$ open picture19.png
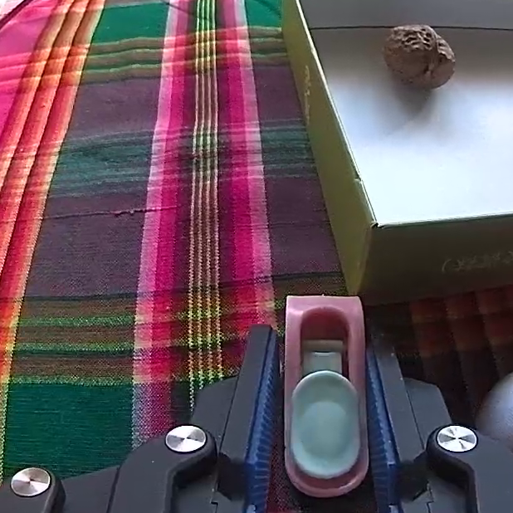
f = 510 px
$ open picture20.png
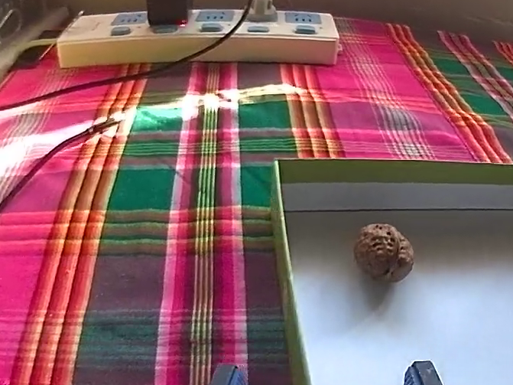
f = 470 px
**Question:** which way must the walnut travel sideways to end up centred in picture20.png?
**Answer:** left

